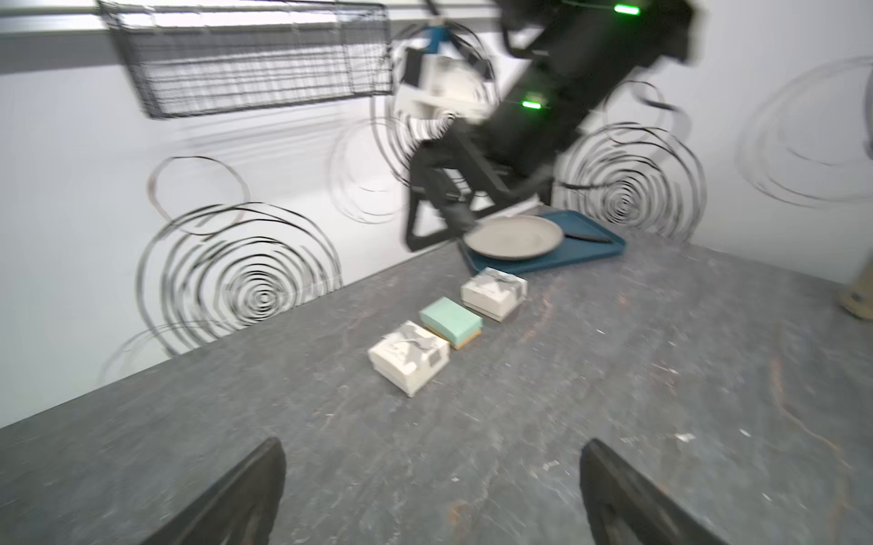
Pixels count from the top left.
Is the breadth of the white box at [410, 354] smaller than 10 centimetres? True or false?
True.
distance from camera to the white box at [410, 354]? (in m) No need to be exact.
0.38 metres.
